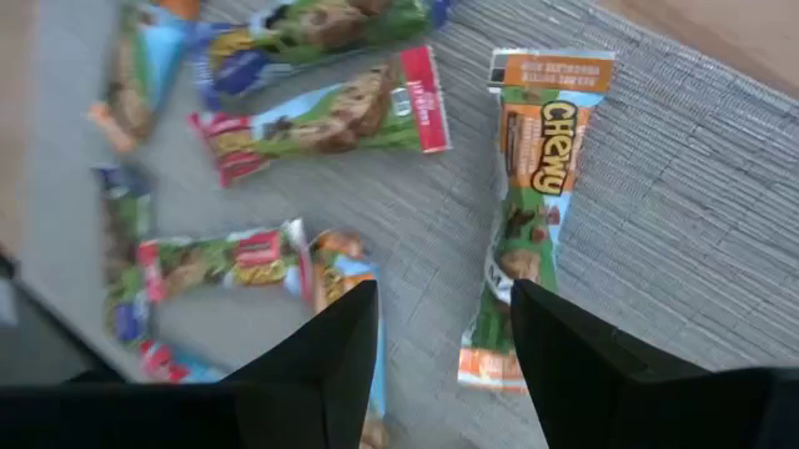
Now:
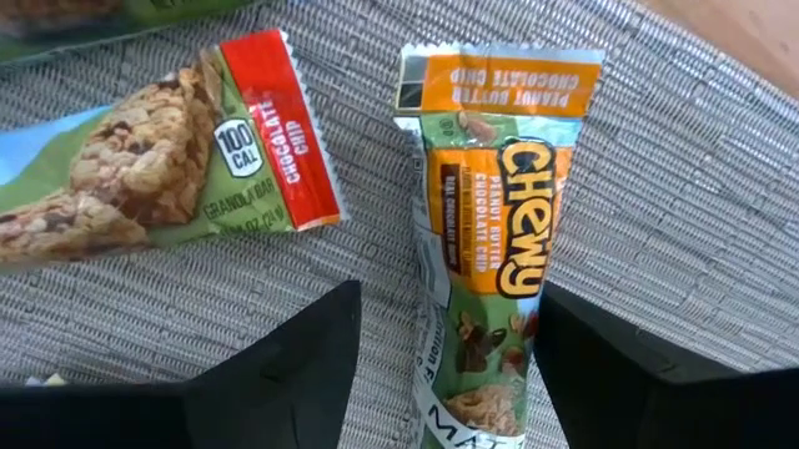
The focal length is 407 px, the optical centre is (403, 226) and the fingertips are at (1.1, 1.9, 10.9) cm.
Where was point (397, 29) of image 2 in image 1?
[492, 45]
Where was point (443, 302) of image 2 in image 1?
[503, 197]
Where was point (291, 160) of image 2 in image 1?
[425, 112]
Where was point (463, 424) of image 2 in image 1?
[506, 275]
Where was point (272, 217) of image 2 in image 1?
[412, 140]
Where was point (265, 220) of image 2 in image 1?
[408, 141]
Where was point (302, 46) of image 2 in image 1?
[441, 54]
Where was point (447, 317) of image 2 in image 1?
[504, 206]
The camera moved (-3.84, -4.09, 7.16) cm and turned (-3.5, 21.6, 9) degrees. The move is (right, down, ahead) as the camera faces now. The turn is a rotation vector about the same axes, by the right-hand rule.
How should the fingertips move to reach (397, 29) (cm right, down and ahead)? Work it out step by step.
In image 1: (492, 45)
Lens distortion: small
Without the rotation = (492, 45) rotated by (3.5, -21.6, -9) degrees = (305, 14)
Disparity in x = 305 - 397 = -92 px
Pixels from centre = 305 - 403 = -98 px
Depth = (focal length * move right - pixels from centre * move ahead) / disparity = (407 * (-3.84) - (-98) * 7.16) / (-92) = (-1562.88 - (-701.68)) / (-92) = -861.2 / (-92) = 9.4 cm
Right of the camera = (x - centre x) * depth / focal length = (397 - 403) * 9.4 / 407 = -0.1 cm
Down from the camera = (y - centre y) * depth / focal length = (29 - 226) * 9.4 / 407 = -4.5 cm
Offset = (right, down, depth) - fingertips = (-0.1, -4.5, 9.4) - (1.1, 1.9, 10.9) = (-1.2, -6.4, -1.5) cm
Is that point where the fingertips would close? no
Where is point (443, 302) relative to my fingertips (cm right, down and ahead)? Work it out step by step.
In image 1: (503, 197)
Lens distortion: small
Without the rotation = (503, 197) rotated by (3.5, -21.6, -9) degrees = (340, 169)
Disparity in y = 169 - 302 = -133 px
Pixels from centre = 169 - 226 = -57 px
Depth = (focal length * move down - pixels from centre * move ahead) / disparity = (407 * (-4.09) - (-57) * 7.16) / (-133) = (-1664.63 - (-408.12)) / (-133) = -1256.51 / (-133) = 9.4 cm
Right of the camera = (x - centre x) * depth / focal length = (443 - 403) * 9.4 / 407 = 0.9 cm
Down from the camera = (y - centre y) * depth / focal length = (302 - 226) * 9.4 / 407 = 1.8 cm
Offset = (right, down, depth) - fingertips = (0.9, 1.8, 9.4) - (1.1, 1.9, 10.9) = (-0.2, -0.1, -1.5) cm
Is that point where the fingertips would close? yes
